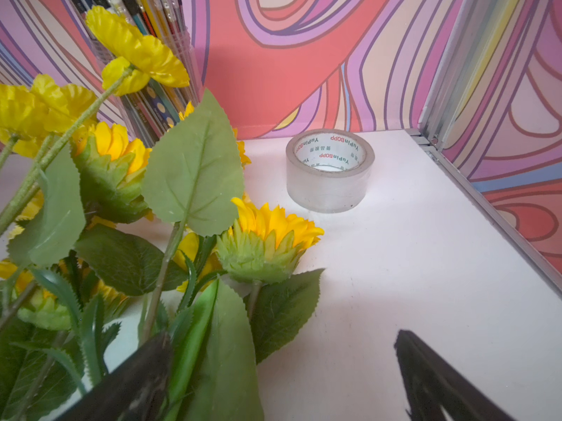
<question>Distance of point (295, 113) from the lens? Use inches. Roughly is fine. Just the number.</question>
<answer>16</answer>
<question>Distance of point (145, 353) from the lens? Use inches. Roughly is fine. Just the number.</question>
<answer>3</answer>
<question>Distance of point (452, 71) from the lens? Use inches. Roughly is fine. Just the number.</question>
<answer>14</answer>
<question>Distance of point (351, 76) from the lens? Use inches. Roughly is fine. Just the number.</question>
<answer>15</answer>
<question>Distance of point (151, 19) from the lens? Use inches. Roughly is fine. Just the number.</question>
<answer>7</answer>
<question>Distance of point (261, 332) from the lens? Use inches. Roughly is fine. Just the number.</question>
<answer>6</answer>
